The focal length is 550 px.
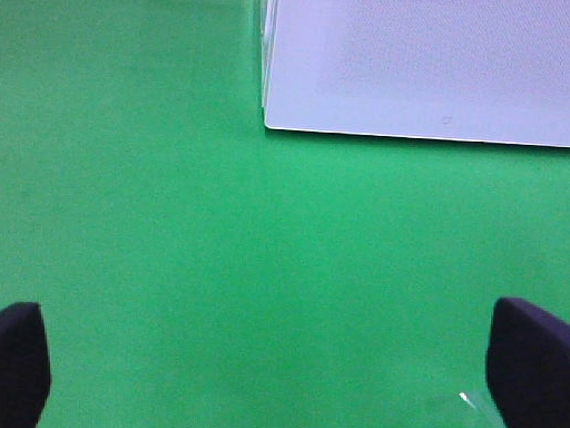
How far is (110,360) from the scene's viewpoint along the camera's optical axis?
36.6cm

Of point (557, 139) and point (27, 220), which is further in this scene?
point (557, 139)

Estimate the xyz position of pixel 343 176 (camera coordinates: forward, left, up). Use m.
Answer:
(0.485, -0.052, 0.033)

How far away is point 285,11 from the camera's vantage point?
411 millimetres

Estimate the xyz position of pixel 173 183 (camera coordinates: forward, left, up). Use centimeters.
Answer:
(46.9, 9.6, 2.6)

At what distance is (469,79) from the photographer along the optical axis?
0.46 m

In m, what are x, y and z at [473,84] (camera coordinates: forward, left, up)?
(0.463, -0.158, 0.109)

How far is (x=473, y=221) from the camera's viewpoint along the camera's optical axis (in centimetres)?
46.2

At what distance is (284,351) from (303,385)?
0.03m

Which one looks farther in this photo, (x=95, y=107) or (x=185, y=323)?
(x=95, y=107)

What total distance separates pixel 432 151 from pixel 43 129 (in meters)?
0.36

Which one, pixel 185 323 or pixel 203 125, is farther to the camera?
pixel 203 125

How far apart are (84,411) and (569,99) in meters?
0.45

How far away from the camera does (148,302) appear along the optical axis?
395mm

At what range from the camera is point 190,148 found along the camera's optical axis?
0.50 meters

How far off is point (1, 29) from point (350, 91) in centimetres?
39.9

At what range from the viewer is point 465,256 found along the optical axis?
1.437 feet

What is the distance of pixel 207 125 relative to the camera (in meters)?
0.52

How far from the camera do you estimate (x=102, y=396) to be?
0.35m

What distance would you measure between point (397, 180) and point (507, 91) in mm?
116

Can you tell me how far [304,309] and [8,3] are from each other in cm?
51.0
